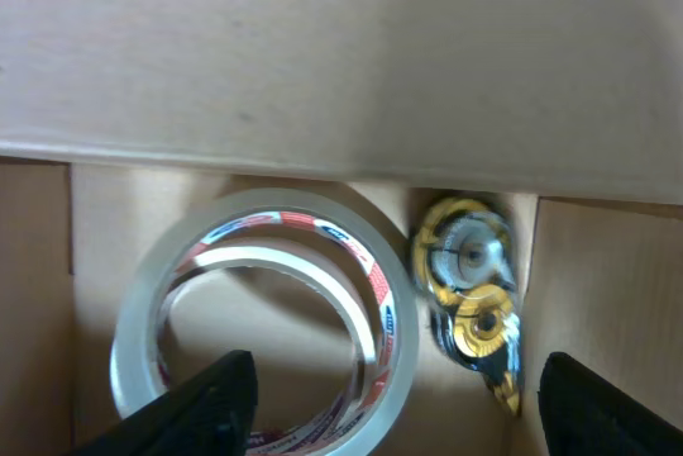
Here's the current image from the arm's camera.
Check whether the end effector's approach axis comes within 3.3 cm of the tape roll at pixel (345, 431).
No
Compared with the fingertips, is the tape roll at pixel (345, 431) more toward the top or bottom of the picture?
Bottom
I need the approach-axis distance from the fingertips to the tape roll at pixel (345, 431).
About 2.4 cm
